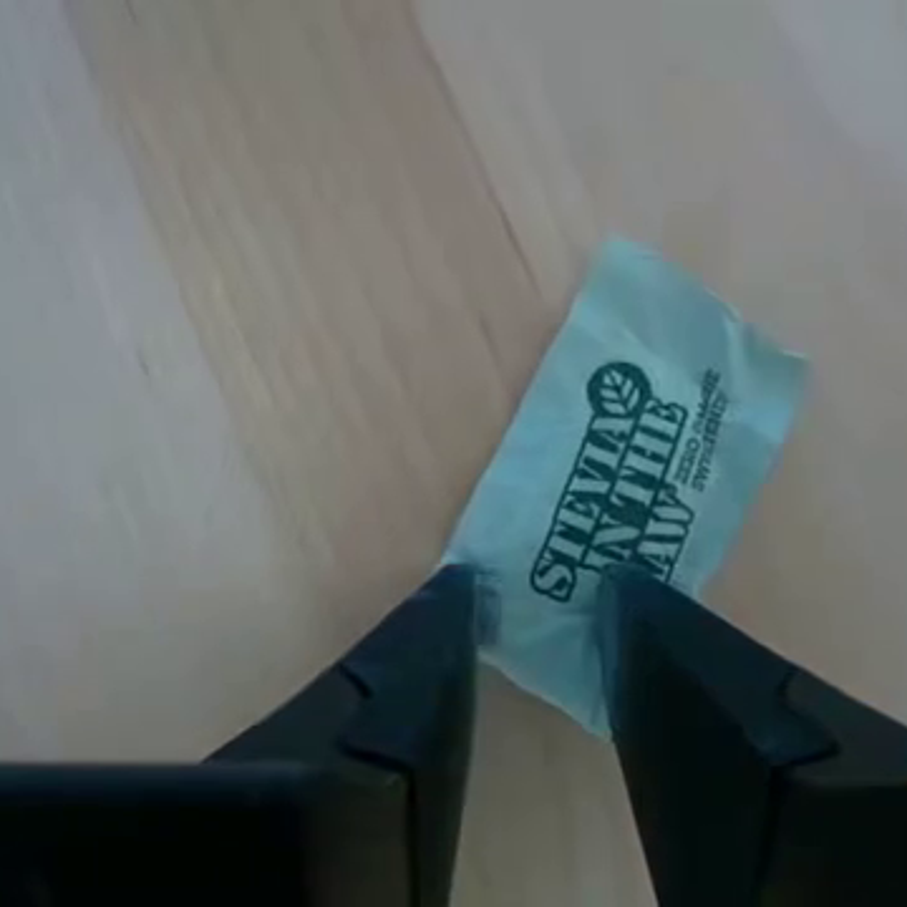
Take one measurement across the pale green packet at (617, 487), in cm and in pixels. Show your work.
Physical span ≈ 5.4 cm
Endpoints: (516, 681), (716, 300)
Apparent span = sqrt((716 - 516)^2 + (681 - 300)^2) = 430 px
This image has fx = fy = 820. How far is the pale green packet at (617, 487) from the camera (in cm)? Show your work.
Distance from the camera = focal length * physical span / apparent span = 820 * 5.4 / 430 = 10.3 cm
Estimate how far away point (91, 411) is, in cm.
10.5
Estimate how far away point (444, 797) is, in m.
0.061
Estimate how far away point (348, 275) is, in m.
0.105
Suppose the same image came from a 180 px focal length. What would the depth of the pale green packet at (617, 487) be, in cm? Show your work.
Distance from the camera = focal length * physical span / apparent span = 180 * 5.4 / 430 = 2.3 cm
